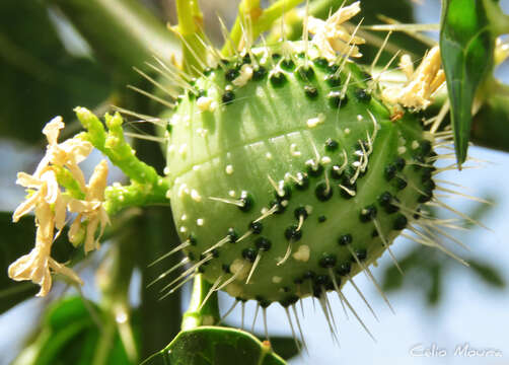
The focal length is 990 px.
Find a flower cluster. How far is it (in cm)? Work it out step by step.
Pixel: (59, 206)
Endpoints: (41, 295), (75, 137)
Apparent size = √((75 − 41)² + (295 − 137)²) = 162 px
Actual size ≈ 1.1 cm
Distance from the camera = focal length × actual size ÷ apparent size = 990 × 1.1 ÷ 162 = 6.7 cm
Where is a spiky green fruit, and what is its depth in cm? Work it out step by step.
Pixel: (291, 173)
Endpoints: (169, 192), (431, 155)
Apparent size = √((431 − 169)² + (192 − 155)²) = 265 px
Actual size ≈ 1.8 cm
Distance from the camera = focal length × actual size ÷ apparent size = 990 × 1.8 ÷ 265 = 6.7 cm
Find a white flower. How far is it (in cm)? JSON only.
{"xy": [91, 209], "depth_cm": 6.6}
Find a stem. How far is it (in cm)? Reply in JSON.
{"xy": [126, 162], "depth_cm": 7.0}
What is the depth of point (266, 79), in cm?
6.9
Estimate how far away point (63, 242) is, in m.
0.075
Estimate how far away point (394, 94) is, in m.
0.070
